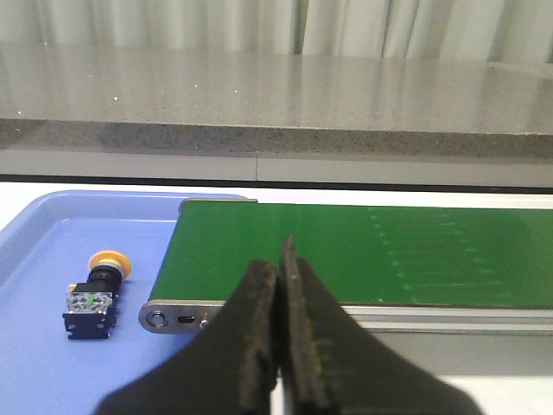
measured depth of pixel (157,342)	14.0 in.
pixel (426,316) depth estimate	12.3 in.
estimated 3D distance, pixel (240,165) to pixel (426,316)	14.2 in.
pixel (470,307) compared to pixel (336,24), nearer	Pixel (470,307).
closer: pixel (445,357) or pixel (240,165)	Pixel (445,357).
